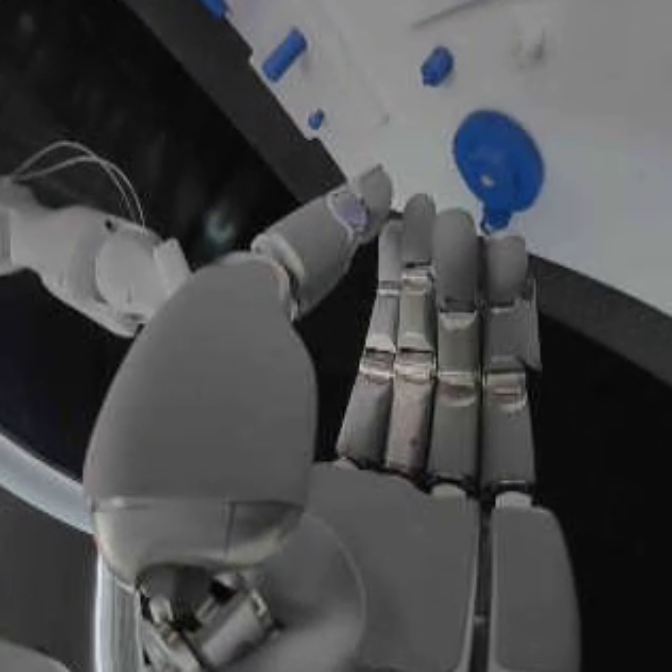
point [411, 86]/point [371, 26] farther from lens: point [411, 86]
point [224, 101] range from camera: 462 mm
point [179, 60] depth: 423 mm
